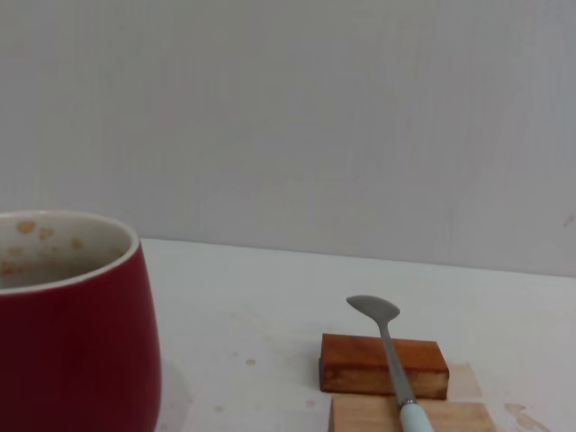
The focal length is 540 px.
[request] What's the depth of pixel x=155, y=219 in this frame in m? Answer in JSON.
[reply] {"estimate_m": 0.445}
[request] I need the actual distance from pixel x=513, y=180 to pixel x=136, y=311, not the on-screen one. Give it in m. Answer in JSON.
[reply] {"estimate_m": 0.316}
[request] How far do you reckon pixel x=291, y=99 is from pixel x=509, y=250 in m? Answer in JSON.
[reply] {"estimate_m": 0.207}
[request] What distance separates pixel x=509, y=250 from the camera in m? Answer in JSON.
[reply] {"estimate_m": 0.430}
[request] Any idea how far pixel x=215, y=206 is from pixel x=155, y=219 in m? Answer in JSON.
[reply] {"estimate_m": 0.052}
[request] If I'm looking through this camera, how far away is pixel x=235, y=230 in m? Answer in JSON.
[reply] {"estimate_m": 0.443}
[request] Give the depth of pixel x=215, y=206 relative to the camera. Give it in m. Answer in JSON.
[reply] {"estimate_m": 0.437}
